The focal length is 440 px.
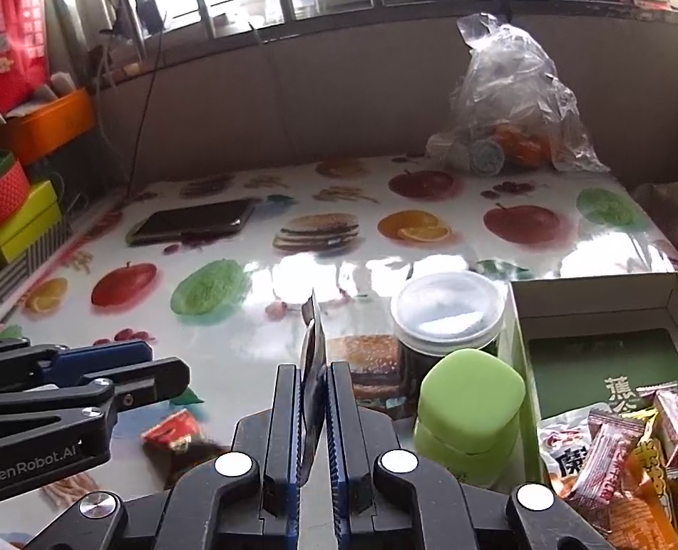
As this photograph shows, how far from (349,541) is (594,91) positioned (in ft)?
2.370

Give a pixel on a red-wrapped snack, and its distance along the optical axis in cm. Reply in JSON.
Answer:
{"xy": [177, 437], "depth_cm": 27.2}

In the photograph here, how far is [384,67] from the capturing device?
60.7 cm

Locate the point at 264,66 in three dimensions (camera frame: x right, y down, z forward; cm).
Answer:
(-11.4, -33.1, 63.4)

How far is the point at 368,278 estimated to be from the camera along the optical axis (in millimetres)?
396

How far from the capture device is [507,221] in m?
0.437

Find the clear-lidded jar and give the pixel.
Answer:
[444, 312]

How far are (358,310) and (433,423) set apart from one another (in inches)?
6.83

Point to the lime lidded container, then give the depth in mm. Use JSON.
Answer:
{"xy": [473, 405], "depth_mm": 191}

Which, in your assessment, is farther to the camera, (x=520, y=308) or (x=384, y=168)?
(x=384, y=168)

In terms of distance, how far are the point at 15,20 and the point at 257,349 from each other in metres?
0.699

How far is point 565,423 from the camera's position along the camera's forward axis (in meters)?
0.217

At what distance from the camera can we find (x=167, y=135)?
0.698 m

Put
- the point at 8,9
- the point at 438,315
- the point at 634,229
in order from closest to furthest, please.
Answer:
the point at 438,315, the point at 634,229, the point at 8,9

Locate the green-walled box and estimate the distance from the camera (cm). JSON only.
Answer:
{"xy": [617, 366], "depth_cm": 25.5}

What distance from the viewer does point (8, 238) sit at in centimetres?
49.0

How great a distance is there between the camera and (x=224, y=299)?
402mm

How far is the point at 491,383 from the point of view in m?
0.199

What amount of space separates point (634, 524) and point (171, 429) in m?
0.288

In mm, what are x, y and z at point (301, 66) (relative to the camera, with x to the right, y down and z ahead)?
(-55, -324, 627)

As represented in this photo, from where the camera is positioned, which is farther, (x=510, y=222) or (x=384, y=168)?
(x=384, y=168)
